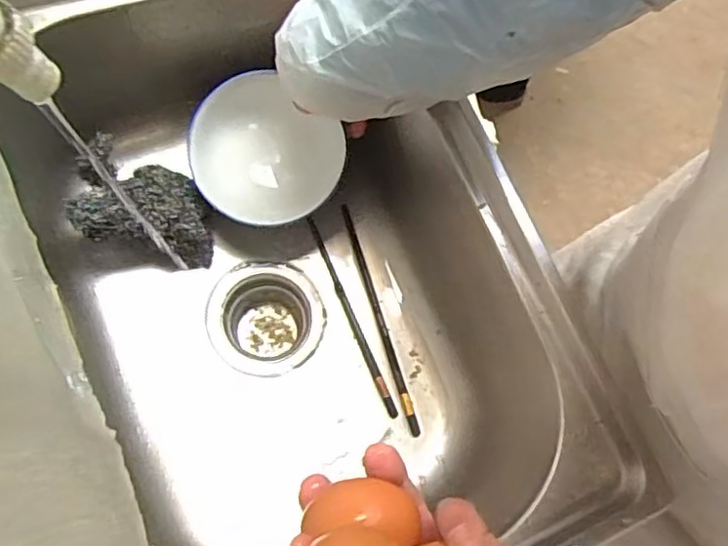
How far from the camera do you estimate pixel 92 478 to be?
34.1cm

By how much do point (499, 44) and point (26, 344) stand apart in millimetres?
323

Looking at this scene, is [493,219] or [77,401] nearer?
[77,401]

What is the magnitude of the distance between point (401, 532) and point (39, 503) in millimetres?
169

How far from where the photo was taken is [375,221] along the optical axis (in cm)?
63.7

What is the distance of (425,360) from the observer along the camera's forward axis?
0.601m

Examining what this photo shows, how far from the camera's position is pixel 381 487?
28.8 cm

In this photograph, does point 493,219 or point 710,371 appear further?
point 493,219

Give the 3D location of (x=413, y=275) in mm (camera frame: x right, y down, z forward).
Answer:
(50, 2, 629)

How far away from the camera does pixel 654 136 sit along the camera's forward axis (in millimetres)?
1381

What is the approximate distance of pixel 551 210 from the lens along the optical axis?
1373 mm

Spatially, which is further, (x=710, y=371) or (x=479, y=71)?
(x=479, y=71)

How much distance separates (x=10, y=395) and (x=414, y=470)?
354 mm

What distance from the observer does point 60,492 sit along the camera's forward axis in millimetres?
309

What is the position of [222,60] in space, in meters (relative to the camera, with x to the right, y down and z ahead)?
(-0.129, -0.193, 0.563)

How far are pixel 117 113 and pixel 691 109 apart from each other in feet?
4.151

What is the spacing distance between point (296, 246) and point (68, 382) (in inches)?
11.24

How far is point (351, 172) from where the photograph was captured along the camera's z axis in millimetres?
634

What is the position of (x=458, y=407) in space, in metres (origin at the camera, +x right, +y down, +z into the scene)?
(0.088, 0.125, 0.577)

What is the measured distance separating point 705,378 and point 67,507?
30.1 centimetres

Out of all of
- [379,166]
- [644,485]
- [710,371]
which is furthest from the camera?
[379,166]

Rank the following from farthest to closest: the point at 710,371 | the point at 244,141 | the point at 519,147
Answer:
the point at 519,147, the point at 244,141, the point at 710,371

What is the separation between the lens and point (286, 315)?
65.4 centimetres
